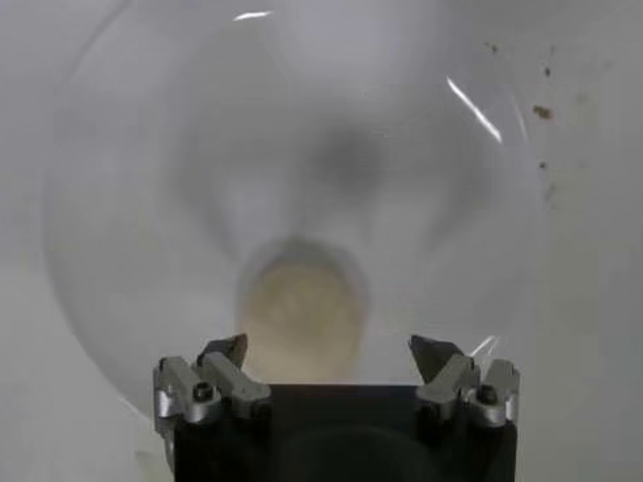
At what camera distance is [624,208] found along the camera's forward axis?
1.098 feet

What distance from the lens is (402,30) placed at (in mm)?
281

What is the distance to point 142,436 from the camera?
0.929 ft

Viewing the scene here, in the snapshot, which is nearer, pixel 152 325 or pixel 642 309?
pixel 152 325

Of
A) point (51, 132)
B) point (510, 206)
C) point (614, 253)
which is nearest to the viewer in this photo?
point (51, 132)

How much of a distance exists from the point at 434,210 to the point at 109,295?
22.3 centimetres

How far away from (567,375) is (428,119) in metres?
0.223

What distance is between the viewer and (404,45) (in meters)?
0.284

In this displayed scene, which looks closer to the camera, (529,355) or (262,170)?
(262,170)

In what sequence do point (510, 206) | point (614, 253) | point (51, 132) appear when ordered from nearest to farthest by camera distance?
point (51, 132) → point (510, 206) → point (614, 253)

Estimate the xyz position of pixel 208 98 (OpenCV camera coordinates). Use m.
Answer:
(-0.072, -0.091, 0.273)

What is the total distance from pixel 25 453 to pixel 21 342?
0.241ft

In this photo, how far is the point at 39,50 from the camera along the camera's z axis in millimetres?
265

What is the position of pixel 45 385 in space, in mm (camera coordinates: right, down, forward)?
(-180, 94, 272)

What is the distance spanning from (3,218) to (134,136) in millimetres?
99

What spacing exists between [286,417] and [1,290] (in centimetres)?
22.9

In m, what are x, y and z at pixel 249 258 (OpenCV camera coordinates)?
(-0.048, 0.012, 0.286)

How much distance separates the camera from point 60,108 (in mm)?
268

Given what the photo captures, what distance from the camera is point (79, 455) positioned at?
0.277 metres

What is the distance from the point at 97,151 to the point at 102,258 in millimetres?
66

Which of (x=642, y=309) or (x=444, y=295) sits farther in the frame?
(x=642, y=309)

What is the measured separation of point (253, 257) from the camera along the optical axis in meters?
0.287

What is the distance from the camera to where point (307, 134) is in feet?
0.943
